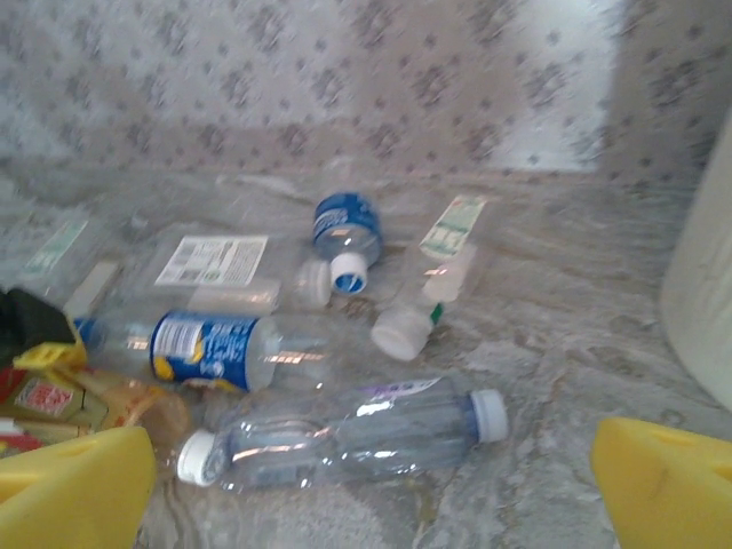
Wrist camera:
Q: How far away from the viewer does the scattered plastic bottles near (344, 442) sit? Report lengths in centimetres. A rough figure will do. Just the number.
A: 31
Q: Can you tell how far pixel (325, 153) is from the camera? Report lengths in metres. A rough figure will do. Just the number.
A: 0.56
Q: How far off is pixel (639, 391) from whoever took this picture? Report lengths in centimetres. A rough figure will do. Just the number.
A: 32
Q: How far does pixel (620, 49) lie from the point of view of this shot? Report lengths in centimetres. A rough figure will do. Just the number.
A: 41
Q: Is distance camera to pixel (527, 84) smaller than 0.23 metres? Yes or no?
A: No.
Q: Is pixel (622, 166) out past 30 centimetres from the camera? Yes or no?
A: Yes.
